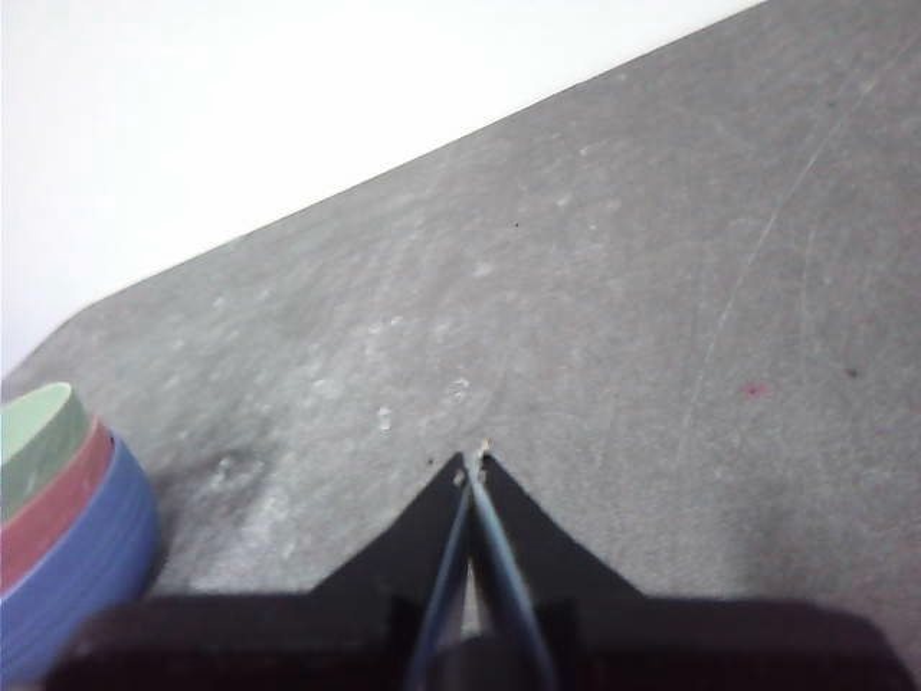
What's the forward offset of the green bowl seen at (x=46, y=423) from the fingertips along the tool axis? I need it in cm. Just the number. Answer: 16
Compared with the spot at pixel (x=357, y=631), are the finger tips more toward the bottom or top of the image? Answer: top
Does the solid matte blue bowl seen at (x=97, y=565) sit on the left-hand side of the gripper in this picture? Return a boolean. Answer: true
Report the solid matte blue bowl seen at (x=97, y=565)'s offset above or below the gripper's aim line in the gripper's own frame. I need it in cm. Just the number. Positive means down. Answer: 14
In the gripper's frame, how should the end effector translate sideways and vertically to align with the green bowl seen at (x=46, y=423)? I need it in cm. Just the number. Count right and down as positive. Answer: [-20, 7]
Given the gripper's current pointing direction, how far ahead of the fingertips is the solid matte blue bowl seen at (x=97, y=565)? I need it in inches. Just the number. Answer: 6
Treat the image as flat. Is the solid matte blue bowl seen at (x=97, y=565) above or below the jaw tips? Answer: below
